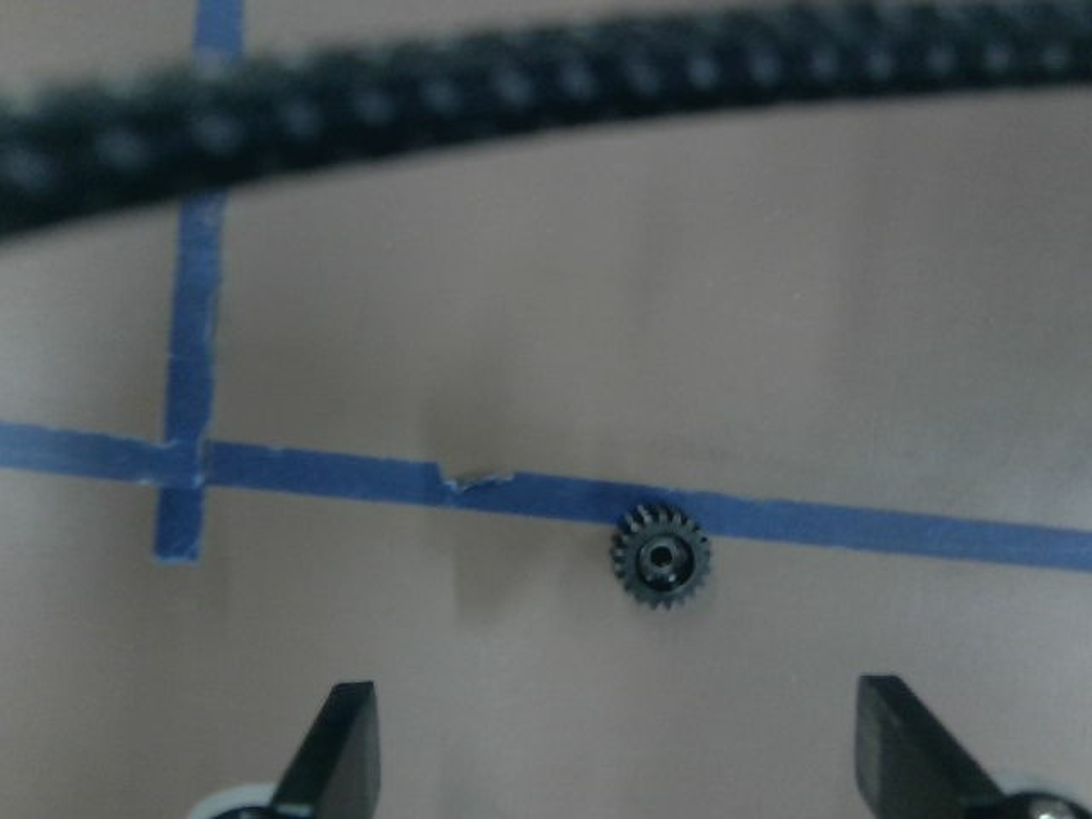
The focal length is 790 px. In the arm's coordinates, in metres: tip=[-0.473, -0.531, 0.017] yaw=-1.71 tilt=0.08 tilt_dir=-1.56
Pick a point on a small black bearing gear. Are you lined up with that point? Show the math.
Small black bearing gear: pixel (661, 546)
Where the gripper would land: (597, 649)
Gap right in the picture ~ 0.014 m
Gap up in the picture ~ 0.026 m
Picture right, in the arm's axes = (cos(yaw), sin(yaw)) = (cos(-1.71), sin(-1.71)) = (-0.139, -0.990)
Picture up, in the arm's axes = (-sin(yaw), cos(yaw)) = (0.990, -0.139)
Move = gap right * picture right + gap up * picture up = 0.014 * (-0.139, -0.990) + 0.026 * (0.990, -0.139) = (0.024, -0.017) m
New position = tip + move = (-0.473, -0.531) + (0.024, -0.017) = (-0.449, -0.548) m
Length of the move = sqrt(0.024**2 + (-0.017)**2) = 0.029 m
Lined up (within 0.02 m)? 0.029 >= 0.02, so no
